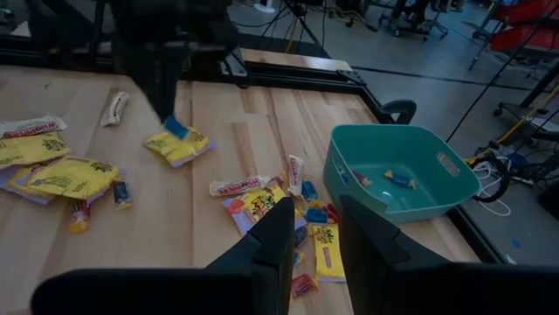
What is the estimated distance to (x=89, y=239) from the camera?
0.977 feet

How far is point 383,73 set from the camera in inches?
121.97

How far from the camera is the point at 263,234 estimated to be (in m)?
0.074

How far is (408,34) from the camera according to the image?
441.9cm

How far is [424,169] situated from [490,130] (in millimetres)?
2765

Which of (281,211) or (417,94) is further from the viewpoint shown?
(417,94)

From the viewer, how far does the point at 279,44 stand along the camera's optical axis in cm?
282.8

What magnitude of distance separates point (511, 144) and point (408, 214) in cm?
265.7

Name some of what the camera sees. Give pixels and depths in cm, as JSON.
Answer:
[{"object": "teal bin", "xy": [397, 178], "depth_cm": 47.1}]

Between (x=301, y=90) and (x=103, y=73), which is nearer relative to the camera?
(x=103, y=73)

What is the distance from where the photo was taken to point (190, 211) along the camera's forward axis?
0.350 m

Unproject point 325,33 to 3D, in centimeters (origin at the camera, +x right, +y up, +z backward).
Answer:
(54.6, 159.4, -361.2)

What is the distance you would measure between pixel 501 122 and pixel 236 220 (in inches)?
132.79

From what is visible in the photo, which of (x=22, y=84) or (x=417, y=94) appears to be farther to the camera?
(x=417, y=94)

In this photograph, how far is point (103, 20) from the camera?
249mm

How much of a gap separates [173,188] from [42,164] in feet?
0.501

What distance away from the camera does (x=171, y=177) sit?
1.253 feet

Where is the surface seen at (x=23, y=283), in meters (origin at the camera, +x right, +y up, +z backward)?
(-0.235, -0.112, -0.256)
